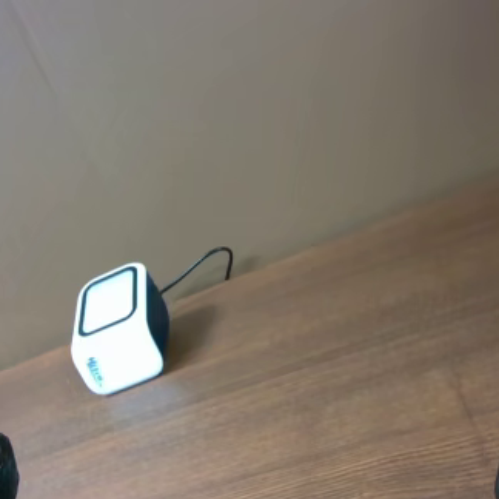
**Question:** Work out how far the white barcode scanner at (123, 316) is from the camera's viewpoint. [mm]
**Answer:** About 511 millimetres.

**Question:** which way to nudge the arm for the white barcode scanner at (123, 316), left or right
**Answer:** Left.

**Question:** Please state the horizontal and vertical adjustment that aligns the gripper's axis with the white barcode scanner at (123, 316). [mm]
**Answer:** 139 millimetres left and 179 millimetres down.

